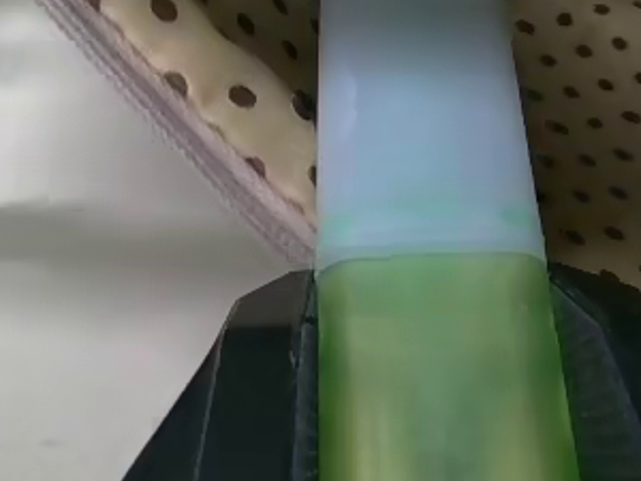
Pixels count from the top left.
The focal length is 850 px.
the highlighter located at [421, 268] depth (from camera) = 8.4 cm
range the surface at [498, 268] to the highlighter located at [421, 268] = 0.8 cm
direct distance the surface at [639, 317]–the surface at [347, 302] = 2.8 cm
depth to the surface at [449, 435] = 7.6 cm
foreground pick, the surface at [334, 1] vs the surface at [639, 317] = the surface at [639, 317]
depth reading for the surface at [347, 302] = 8.4 cm
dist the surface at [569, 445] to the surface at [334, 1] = 5.8 cm
